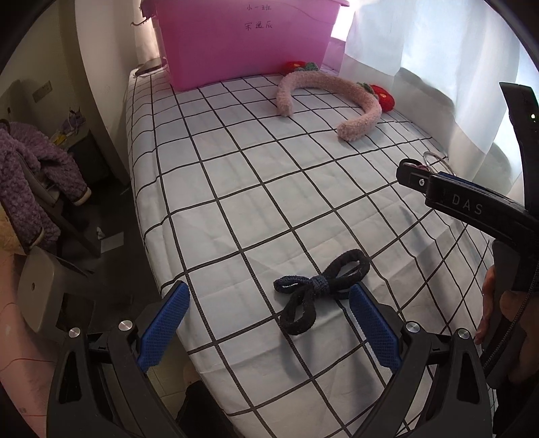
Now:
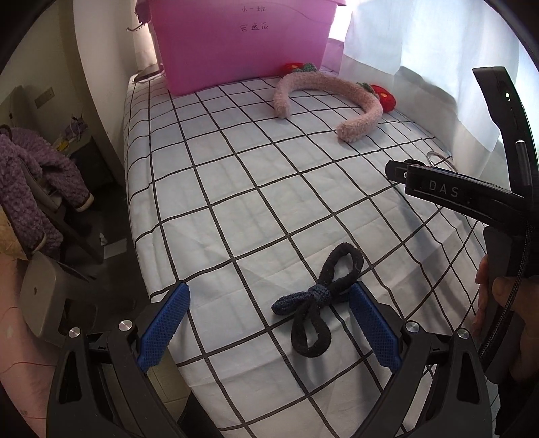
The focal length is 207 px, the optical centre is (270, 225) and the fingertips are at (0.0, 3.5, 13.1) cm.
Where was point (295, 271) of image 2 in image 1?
[299, 262]
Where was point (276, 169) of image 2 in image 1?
[280, 166]
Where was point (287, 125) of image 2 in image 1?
[289, 123]
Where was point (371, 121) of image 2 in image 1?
[370, 121]
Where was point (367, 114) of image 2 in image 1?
[366, 115]
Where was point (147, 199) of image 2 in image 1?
[155, 192]
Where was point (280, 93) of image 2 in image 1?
[283, 91]
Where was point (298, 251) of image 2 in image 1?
[301, 243]
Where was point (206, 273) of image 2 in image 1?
[215, 263]
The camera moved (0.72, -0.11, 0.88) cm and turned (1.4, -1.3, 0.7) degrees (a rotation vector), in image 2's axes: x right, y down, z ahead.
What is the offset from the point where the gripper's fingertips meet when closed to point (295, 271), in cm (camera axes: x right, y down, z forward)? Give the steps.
In image 1: (299, 262)
Lens distortion: small
Without the rotation = (299, 262) rotated by (-1.4, 1.3, -0.7) degrees = (304, 267)
Parallax in x = 304 − 295 = 9 px, too small to triangulate
Depth by eye ≈ 12.4 cm
Right of the camera = (x − centre x) × depth ÷ focal length = (295 − 270) × 12.4 ÷ 207 = 1.5 cm
Down from the camera = (y − centre y) × depth ÷ focal length = (271 − 225) × 12.4 ÷ 207 = 2.8 cm
Offset = (right, down, depth) − fingertips = (1.5, 2.8, 12.4) − (0.0, 3.5, 13.1) = (1.5, -0.7, -0.7) cm
Between the fingers? yes
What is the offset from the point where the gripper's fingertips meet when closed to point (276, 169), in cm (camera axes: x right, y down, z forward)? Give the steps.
In image 1: (280, 166)
Lens distortion: small
Without the rotation = (280, 166) rotated by (-1.4, 1.3, -0.7) degrees = (284, 171)
Parallax in x = 284 − 276 = 8 px, too small to triangulate
Depth by eye ≈ 17.1 cm
Right of the camera ≈ 0.5 cm
Down from the camera ≈ -4.8 cm
Offset = (right, down, depth) − fingertips = (0.5, -4.8, 17.1) − (0.0, 3.5, 13.1) = (0.5, -8.3, 4.0) cm
Between the fingers? no
